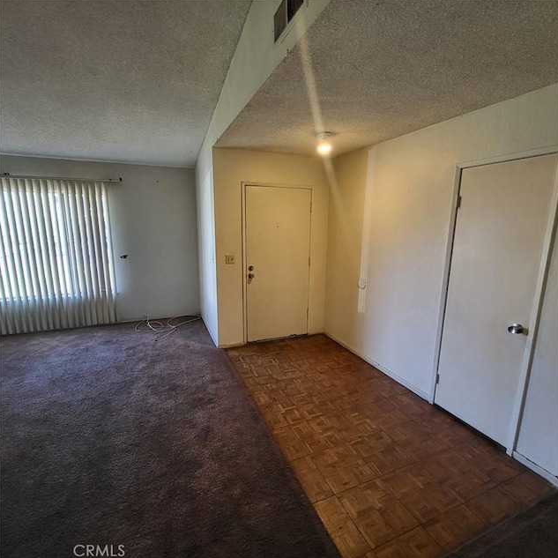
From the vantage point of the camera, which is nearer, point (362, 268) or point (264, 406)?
point (264, 406)

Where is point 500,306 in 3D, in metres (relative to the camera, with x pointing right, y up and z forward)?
(1.51, -0.19, 1.97)

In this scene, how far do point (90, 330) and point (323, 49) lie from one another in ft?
14.7

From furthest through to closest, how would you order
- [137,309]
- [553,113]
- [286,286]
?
[137,309] > [286,286] > [553,113]

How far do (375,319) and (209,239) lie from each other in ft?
7.30

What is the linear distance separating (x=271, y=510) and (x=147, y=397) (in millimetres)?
1528

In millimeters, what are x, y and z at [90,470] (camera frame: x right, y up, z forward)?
(-1172, -1187, 1799)

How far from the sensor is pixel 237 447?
1.98 m

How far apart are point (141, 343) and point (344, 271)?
2.75 meters

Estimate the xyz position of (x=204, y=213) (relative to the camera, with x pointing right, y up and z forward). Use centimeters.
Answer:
(-103, 90, 395)

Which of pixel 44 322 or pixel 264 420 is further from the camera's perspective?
pixel 44 322

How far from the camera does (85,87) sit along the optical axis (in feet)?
6.88

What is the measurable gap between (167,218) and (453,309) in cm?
405

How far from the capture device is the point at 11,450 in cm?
194

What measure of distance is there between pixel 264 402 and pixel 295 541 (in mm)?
1139

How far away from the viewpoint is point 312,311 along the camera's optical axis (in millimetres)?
4006

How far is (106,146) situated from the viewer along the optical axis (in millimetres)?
3448

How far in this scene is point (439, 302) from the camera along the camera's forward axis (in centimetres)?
238

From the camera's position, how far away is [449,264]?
2.29 metres

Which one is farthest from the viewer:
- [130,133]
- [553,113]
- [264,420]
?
[130,133]

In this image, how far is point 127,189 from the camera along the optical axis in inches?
168

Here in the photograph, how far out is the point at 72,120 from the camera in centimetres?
264
